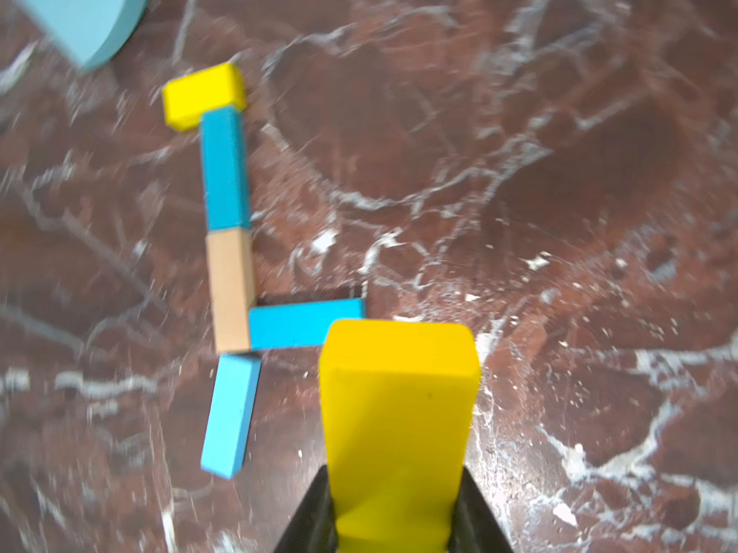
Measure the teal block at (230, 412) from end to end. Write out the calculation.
True size: about 9.1 cm
Opposite edges: (219, 475), (240, 355)
Apparent size = sqrt((240 - 219)^2 + (475 - 355)^2) = 122 px
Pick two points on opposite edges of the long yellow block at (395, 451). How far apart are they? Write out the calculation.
True size: about 3.0 cm
Opposite edges: (327, 451), (465, 451)
Apparent size = 465 - 327 = 138 px
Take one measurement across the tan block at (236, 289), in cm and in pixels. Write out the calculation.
True size: about 3.5 cm
Opposite edges: (211, 292), (255, 288)
Apparent size = sqrt((255 - 211)^2 + (292 - 288)^2) = 44 px
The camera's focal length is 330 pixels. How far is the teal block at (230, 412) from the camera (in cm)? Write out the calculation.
Distance = focal length * true size / apparent size = 330 * 9.1 / 122 = 24.6 cm
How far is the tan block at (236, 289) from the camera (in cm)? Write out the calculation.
Distance = focal length * true size / apparent size = 330 * 3.5 / 44 = 26.2 cm
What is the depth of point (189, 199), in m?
0.286
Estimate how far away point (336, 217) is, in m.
0.260
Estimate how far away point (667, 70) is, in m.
0.217
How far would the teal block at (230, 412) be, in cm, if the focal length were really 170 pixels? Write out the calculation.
Distance = focal length * true size / apparent size = 170 * 9.1 / 122 = 12.7 cm
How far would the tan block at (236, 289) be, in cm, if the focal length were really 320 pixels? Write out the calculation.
Distance = focal length * true size / apparent size = 320 * 3.5 / 44 = 25.5 cm
